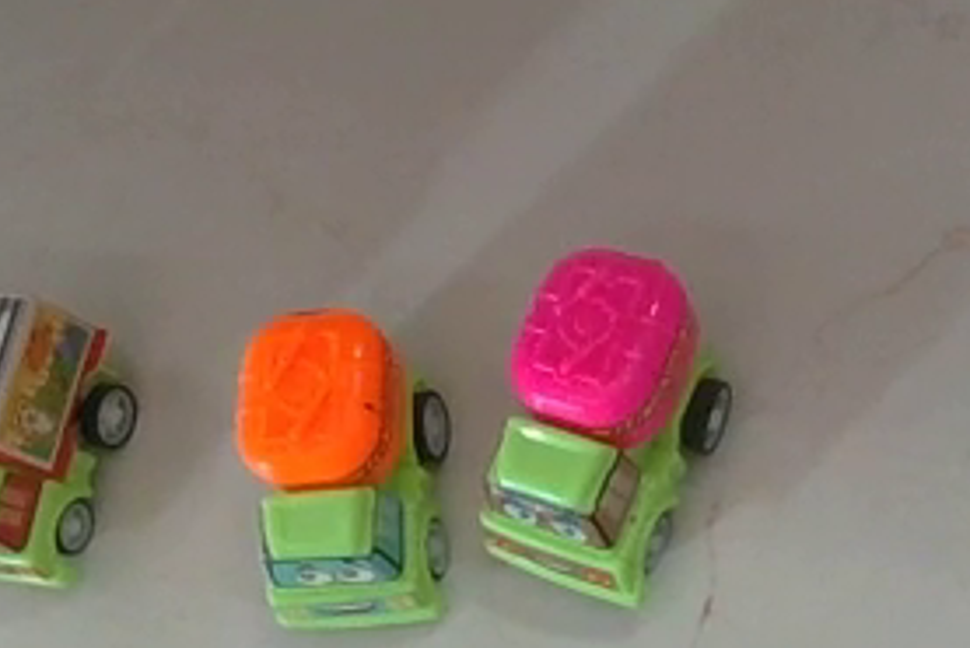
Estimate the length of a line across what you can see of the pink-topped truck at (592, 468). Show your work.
Physical span ≈ 5.5 cm
Endpoints: (554, 584), (660, 265)
Span in pixels = √((660 − 554)² + (584 − 265)²) = 336 px
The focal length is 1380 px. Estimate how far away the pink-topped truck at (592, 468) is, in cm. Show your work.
Distance from the camera = focal length × physical span ÷ span in pixels = 1380 × 5.5 ÷ 336 = 22.6 cm
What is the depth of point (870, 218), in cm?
24.2
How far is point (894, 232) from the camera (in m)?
0.240
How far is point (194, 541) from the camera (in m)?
0.260
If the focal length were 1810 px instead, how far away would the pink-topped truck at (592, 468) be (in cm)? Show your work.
Distance from the camera = focal length × physical span ÷ span in pixels = 1810 × 5.5 ÷ 336 = 29.6 cm
